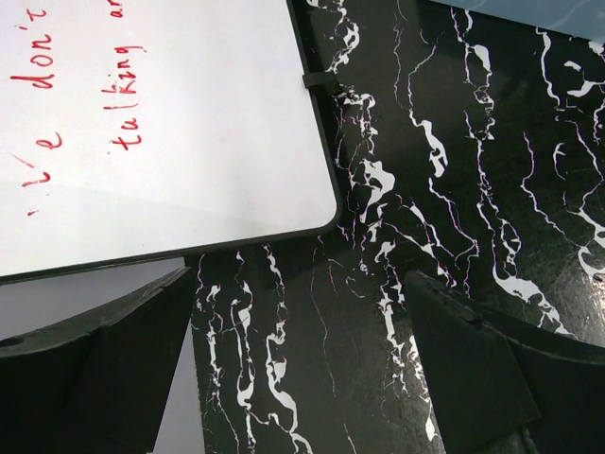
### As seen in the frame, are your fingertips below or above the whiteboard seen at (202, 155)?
The fingertips appear below the whiteboard seen at (202, 155) in the frame.

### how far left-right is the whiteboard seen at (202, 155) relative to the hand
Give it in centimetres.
I'd say 8.3 cm left.

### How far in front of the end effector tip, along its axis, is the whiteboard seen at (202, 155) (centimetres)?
Close to 16.1 cm.

